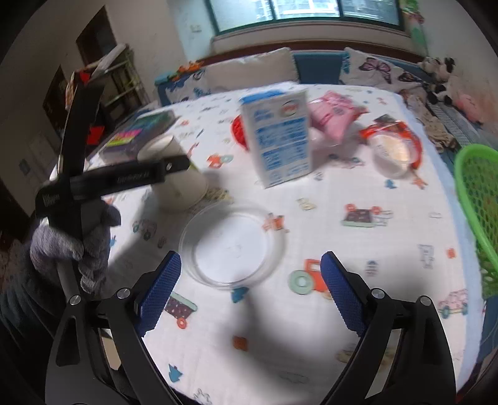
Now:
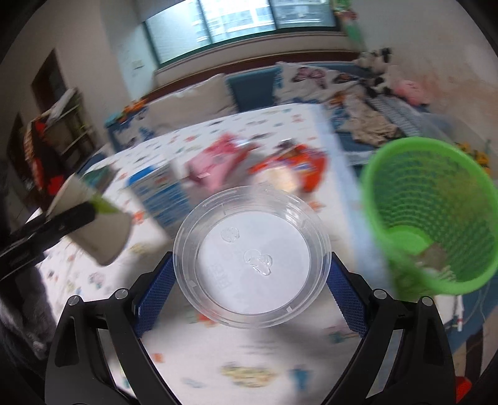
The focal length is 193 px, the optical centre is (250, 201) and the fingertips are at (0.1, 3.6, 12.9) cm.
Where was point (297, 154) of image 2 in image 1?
[400, 131]
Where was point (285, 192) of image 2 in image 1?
[400, 161]
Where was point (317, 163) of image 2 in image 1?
[416, 143]
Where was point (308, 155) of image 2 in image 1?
[411, 134]
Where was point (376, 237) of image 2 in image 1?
[469, 222]
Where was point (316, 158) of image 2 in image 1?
[415, 139]
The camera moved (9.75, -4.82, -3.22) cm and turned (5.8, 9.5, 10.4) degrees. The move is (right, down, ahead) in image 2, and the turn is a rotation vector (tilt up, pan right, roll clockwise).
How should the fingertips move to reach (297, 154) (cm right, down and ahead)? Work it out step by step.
Match in image 1: (400, 131)
Lens distortion: too large to triangulate
Depth by eye ~ 29.0 cm
Right of the camera ~ 7.4 cm
Down from the camera ~ -7.2 cm
Offset = (right, down, depth) - fingertips = (7.4, -7.2, 29.0) - (0.1, 3.6, 12.9) = (7.3, -10.8, 16.1) cm
Between the fingers? no
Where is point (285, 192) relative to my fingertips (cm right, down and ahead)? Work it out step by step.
Match in image 1: (400, 161)
Lens distortion: too large to triangulate
Depth by eye ~ 24.4 cm
Right of the camera = (x - centre x) * depth / focal length = (285 - 250) * 24.4 / 193 = 4.4 cm
Down from the camera = (y - centre y) * depth / focal length = (192 - 201) * 24.4 / 193 = -1.1 cm
Offset = (right, down, depth) - fingertips = (4.4, -1.1, 24.4) - (0.1, 3.6, 12.9) = (4.3, -4.7, 11.5) cm
Between the fingers? no
